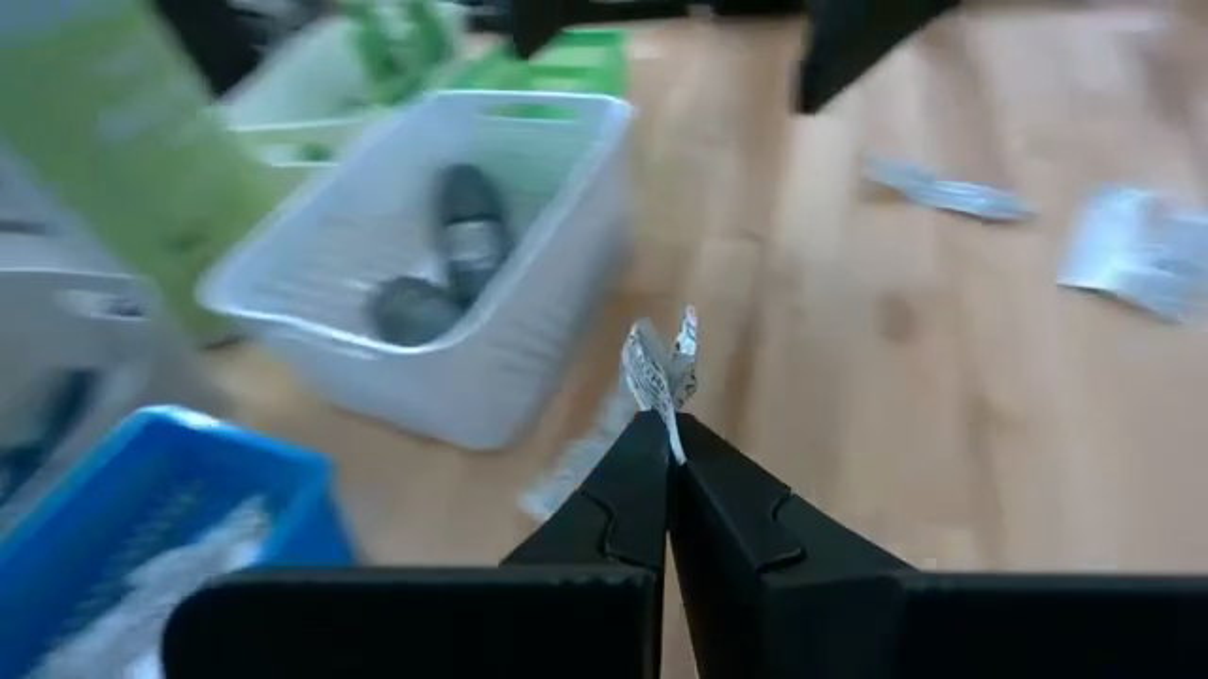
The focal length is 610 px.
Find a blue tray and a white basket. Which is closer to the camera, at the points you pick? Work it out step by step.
Blue tray: pixel (178, 464), depth ≈ 27.9 cm
White basket: pixel (459, 389), depth ≈ 24.5 cm
Compare the depths: 24.5 < 27.9
Closer: white basket
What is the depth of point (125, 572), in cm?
26.4
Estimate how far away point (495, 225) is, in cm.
36.0
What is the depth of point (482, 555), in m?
0.259
